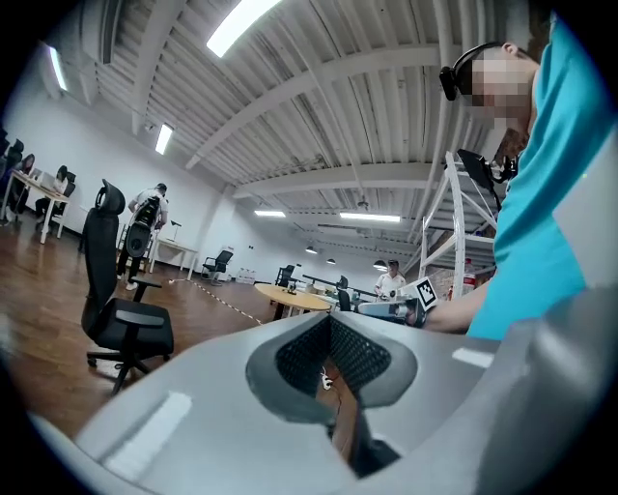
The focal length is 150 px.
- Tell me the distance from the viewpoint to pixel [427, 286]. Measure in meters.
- About 0.287 meters
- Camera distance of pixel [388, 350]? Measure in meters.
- About 0.054 meters
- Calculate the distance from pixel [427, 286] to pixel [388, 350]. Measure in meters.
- About 0.336 meters
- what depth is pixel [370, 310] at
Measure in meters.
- About 0.288 meters
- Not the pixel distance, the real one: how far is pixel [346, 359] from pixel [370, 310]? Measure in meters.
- About 0.244 meters
